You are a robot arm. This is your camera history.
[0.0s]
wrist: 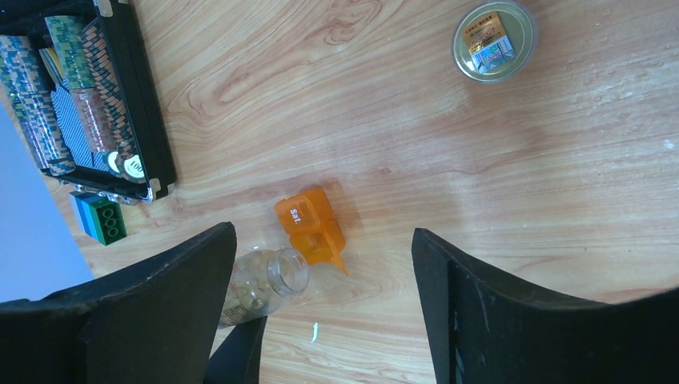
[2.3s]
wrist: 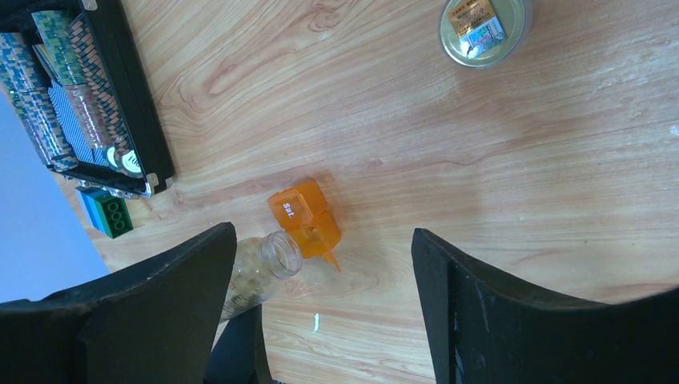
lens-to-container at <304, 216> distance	10.3 inches
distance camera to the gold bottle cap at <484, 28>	6.1 inches
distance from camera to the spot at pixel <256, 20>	9.5 inches
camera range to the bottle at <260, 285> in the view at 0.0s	9.9 inches
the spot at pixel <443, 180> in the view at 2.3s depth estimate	8.4 inches
